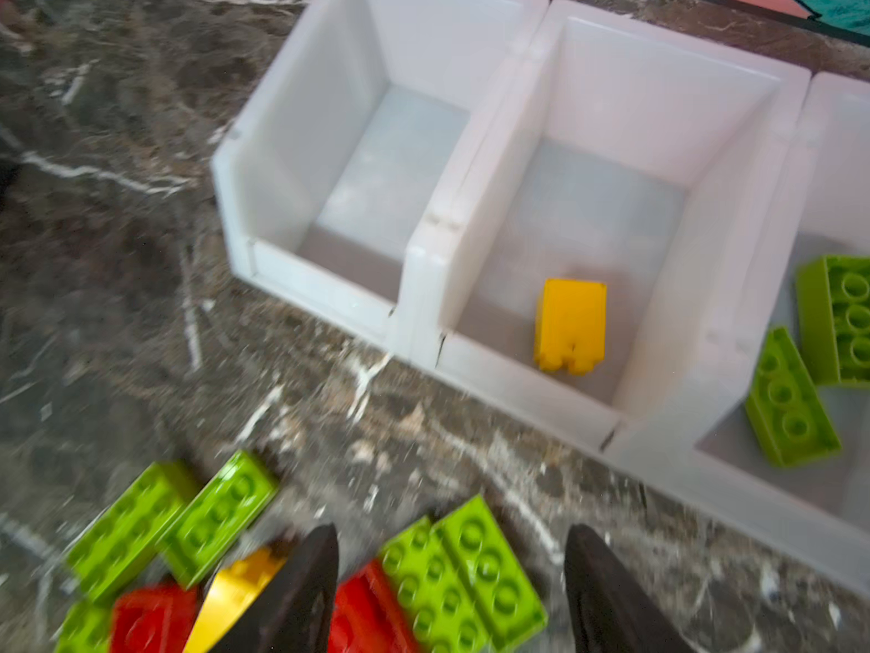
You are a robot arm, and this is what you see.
**Question:** After the wrist spins the camera half a turn around its viewing axis, where would the narrow lime green brick seen at <114, 550> be relative to the yellow lego seen at <572, 307>: left or right?
**Answer:** right

**Question:** If a robot that mixes up left and right were told to grab the one on the right in this view, which of the yellow lego seen at <572, 307> or the narrow lime green brick seen at <114, 550> would it grab?
**Answer:** the narrow lime green brick

**Question:** Using top-left origin pixel coordinates, which of the yellow lego seen at <572, 307> or the narrow lime green brick seen at <114, 550> has the minimum vertical coordinate?
**Answer:** the yellow lego

